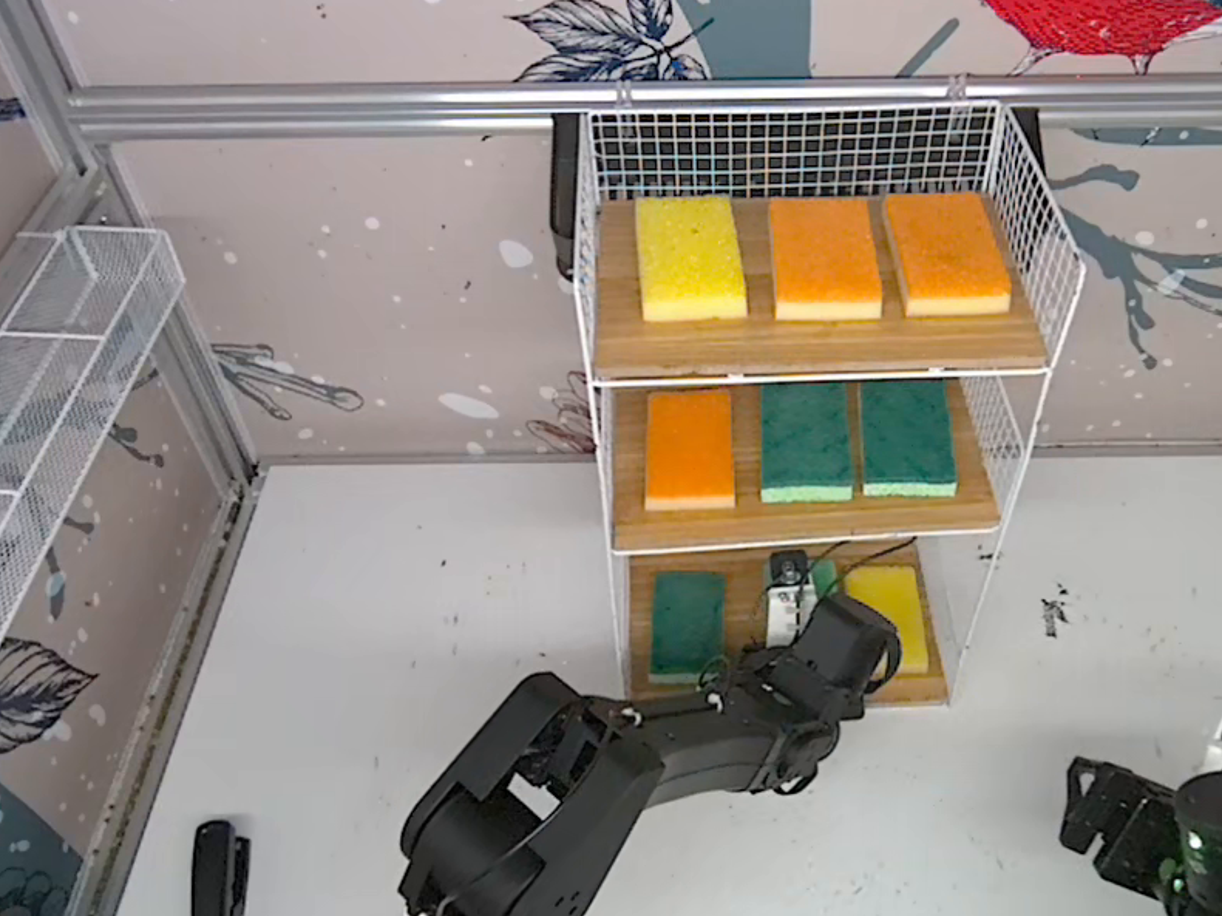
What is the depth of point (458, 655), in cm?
107.8
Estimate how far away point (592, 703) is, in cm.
62.0
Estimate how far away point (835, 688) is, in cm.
81.5
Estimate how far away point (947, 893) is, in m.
0.92
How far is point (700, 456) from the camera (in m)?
0.87
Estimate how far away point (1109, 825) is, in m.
0.74
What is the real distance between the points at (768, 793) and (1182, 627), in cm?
53.1
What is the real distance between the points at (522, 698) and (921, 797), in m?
0.49
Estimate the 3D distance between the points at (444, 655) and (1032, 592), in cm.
57.9
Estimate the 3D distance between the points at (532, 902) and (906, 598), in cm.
60.0
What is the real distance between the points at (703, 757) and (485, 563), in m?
0.53
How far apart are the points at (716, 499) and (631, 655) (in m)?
0.26
